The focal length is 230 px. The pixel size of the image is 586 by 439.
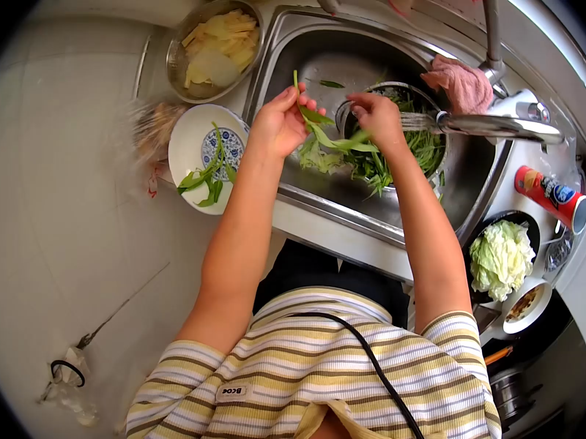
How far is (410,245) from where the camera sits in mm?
307

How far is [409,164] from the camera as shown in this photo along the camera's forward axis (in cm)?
28.6

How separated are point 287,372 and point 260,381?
32 millimetres

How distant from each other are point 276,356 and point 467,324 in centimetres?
22.5

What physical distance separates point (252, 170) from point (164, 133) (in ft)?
0.881

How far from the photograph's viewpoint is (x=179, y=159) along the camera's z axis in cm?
46.7

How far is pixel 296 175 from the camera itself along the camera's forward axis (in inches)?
23.89

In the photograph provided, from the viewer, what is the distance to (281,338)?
238mm

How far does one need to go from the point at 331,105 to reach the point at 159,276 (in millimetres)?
980

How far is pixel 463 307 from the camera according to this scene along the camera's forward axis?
221 mm

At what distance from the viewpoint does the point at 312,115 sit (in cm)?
28.7

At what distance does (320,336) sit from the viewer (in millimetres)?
239

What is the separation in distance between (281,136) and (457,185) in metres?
0.495

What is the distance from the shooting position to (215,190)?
1.579 ft

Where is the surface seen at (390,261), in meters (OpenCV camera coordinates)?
(0.236, 0.102, 0.501)

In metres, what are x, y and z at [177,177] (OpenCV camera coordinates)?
(-0.276, -0.101, 0.481)

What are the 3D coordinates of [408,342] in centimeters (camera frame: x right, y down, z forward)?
(12.5, 13.3, 19.4)

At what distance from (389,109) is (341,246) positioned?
32.1cm
